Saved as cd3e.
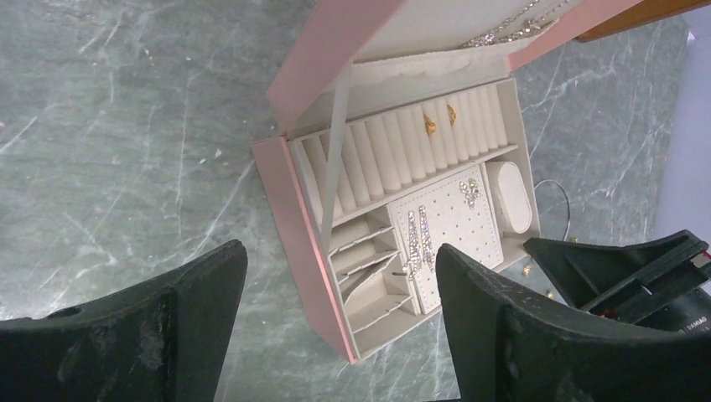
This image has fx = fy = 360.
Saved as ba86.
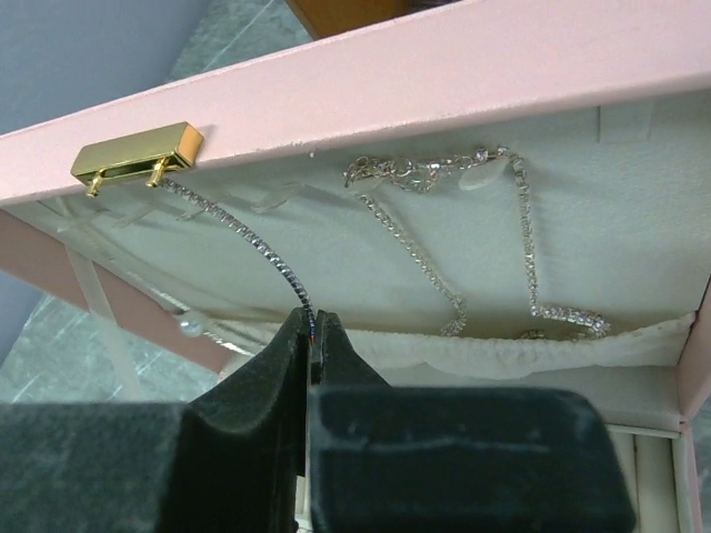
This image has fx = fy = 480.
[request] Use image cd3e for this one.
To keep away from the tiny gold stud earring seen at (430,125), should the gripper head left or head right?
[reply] Left
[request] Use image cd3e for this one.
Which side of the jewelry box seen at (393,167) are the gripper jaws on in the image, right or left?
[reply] Left
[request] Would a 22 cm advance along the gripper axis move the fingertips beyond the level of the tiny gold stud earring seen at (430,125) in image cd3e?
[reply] Yes
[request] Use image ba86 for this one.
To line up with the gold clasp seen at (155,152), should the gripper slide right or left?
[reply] Left
